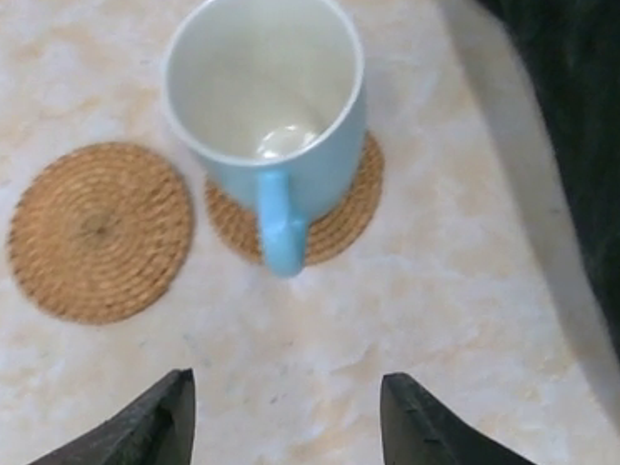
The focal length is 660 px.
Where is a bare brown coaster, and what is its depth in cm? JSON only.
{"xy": [102, 222], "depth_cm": 36.5}
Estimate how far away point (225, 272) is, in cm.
35.5
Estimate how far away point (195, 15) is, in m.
0.267
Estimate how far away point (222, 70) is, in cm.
29.5
